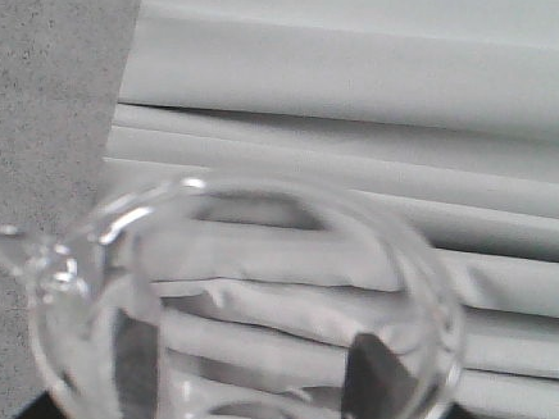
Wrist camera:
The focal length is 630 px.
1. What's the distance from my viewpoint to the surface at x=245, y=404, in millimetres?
Depth: 104 millimetres.
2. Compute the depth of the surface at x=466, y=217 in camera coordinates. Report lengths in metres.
It's roughly 0.542 metres from the lens.
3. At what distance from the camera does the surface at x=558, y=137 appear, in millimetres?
About 581 millimetres from the camera.
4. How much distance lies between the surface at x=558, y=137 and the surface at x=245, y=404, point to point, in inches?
Roughly 21.6 inches in a straight line.
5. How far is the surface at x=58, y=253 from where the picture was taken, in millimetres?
It's 110 millimetres away.
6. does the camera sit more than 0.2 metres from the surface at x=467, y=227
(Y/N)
Y
